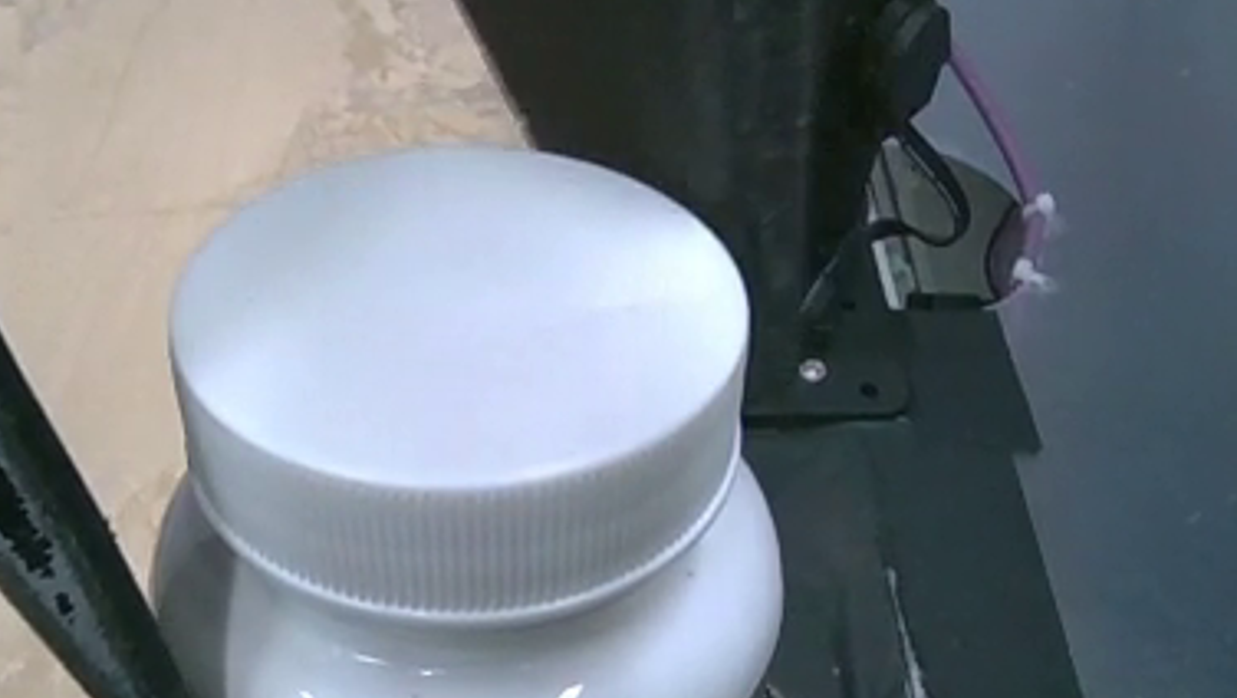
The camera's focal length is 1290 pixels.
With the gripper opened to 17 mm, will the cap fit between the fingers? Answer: No
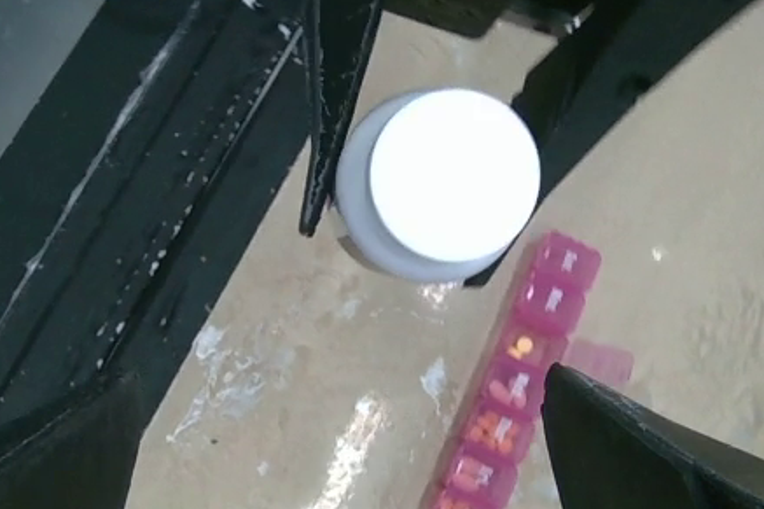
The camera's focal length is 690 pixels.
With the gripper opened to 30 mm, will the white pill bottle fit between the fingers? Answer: No
